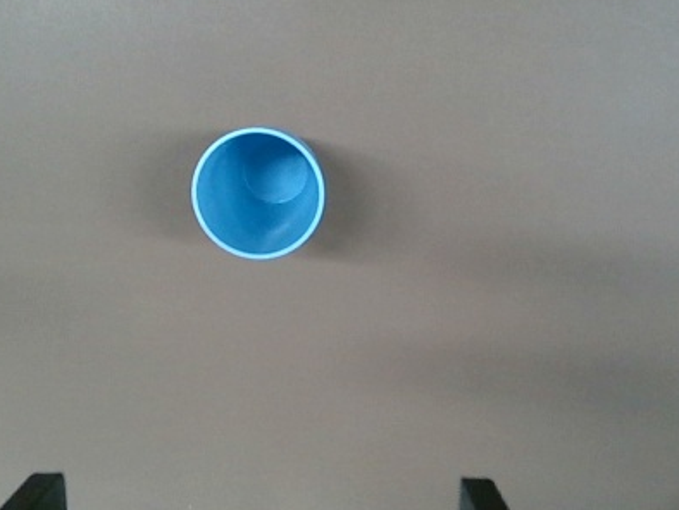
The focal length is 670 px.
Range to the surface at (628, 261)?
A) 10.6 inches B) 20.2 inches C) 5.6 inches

B)

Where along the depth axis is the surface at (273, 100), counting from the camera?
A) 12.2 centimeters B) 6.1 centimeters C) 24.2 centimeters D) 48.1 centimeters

D)

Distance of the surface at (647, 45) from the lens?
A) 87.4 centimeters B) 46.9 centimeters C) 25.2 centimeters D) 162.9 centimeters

B)

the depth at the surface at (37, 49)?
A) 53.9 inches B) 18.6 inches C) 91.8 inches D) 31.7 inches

B)

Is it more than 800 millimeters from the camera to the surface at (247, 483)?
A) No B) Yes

A)

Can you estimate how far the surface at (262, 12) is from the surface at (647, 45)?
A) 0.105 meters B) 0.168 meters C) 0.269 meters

C)

